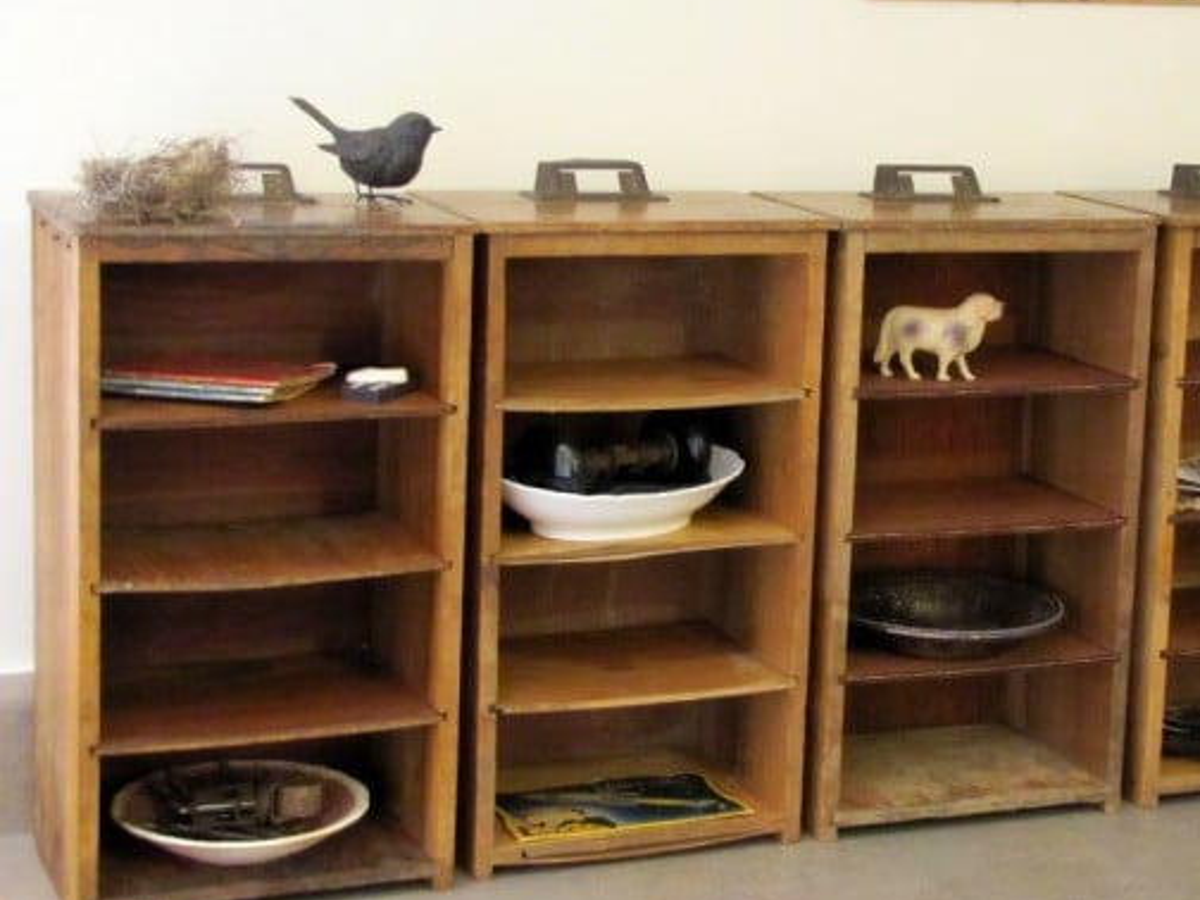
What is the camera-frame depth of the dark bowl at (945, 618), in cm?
397.5
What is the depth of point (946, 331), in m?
3.672
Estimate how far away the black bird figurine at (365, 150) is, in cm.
334.0
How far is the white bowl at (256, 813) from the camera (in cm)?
339.1
